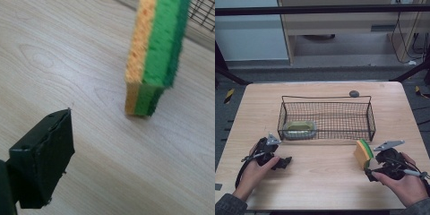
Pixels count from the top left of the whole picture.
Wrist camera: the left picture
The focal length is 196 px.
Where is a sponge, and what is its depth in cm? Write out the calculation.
Location: (155, 54)
Opposite edges: (129, 51), (179, 61)
Apparent size = sqrt((179 - 129)**2 + (61 - 51)**2) = 51 px
True size ~ 2.7 cm
Depth = focal length * true size / apparent size = 196 * 2.7 / 51 = 10.4 cm
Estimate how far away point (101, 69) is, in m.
0.204
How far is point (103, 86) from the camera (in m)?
0.199
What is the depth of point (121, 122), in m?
0.190
